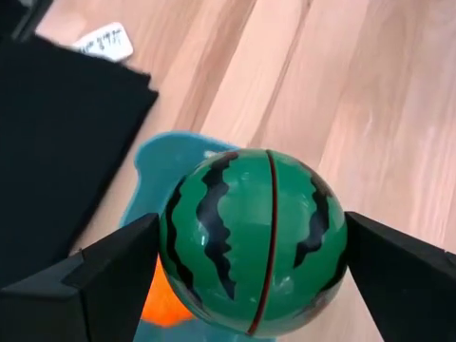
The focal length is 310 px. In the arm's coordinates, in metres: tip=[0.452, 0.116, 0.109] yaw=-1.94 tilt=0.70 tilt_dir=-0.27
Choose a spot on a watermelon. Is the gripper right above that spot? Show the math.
Watermelon: at (253, 241)
Going straight down, the gripper lands at: (249, 223)
Error right in the picture: about 0.000 m
Error up in the picture: about -0.009 m
Picture right, in the arm's axes = (cos(yaw), sin(yaw)) = (cos(-1.94), sin(-1.94)) = (-0.361, -0.933)
Picture up, in the arm's axes = (-sin(yaw), cos(yaw)) = (0.933, -0.361)
Move = error right * picture right + error up * picture up = 0.000 * (-0.361, -0.933) + (-0.009) * (0.933, -0.361) = (-0.008, 0.003) m
Target = tip + move = (0.452, 0.116) + (-0.008, 0.003) = (0.444, 0.119) m
Distance to move = sqrt((-0.008)^2 + 0.003^2) = 0.009 m
Lined up (within 0.02 m)? 0.009 < 0.02, so yes
